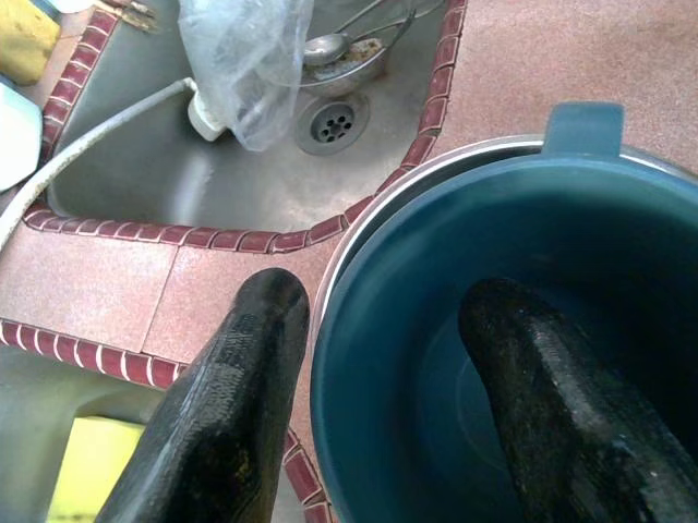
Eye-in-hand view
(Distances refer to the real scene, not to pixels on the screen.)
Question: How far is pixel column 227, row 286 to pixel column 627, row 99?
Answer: 20.4 centimeters

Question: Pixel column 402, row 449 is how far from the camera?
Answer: 13.3 centimeters

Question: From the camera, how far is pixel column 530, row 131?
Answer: 19.6 centimeters

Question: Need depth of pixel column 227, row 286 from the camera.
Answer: 22.9 centimeters

